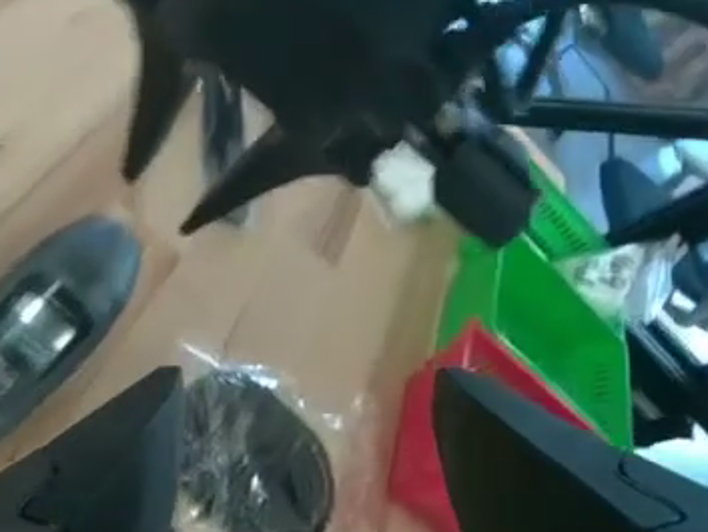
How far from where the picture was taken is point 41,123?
0.311 meters

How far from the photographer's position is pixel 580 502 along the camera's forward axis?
70 mm

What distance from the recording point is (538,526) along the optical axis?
0.254 ft

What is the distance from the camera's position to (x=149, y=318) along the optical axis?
30.6cm

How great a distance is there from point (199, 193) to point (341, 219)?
118 millimetres

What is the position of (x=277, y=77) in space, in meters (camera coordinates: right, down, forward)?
(-0.018, -0.043, 0.149)

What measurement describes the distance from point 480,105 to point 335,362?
0.209 m

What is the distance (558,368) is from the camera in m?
0.555

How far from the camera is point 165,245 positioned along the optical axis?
33.4 cm

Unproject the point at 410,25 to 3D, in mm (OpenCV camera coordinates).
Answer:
(12, -52, 145)

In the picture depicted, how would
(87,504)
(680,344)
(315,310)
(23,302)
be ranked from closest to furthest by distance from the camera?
1. (87,504)
2. (23,302)
3. (315,310)
4. (680,344)

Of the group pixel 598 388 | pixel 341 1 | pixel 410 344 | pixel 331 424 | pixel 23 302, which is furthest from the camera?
pixel 598 388

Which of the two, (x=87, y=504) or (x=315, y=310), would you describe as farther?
(x=315, y=310)

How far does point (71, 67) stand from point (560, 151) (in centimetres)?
315.2

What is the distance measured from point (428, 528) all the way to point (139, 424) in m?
0.334

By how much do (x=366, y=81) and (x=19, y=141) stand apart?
0.730 ft

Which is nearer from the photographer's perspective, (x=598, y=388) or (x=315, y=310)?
(x=315, y=310)

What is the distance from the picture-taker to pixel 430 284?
1.628 ft

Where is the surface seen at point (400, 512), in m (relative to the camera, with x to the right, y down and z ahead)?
(0.025, 0.139, 0.368)

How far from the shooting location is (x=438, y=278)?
1.665ft

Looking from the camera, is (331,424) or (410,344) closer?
(331,424)

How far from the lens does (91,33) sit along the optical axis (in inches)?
14.34

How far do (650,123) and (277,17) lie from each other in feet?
1.588
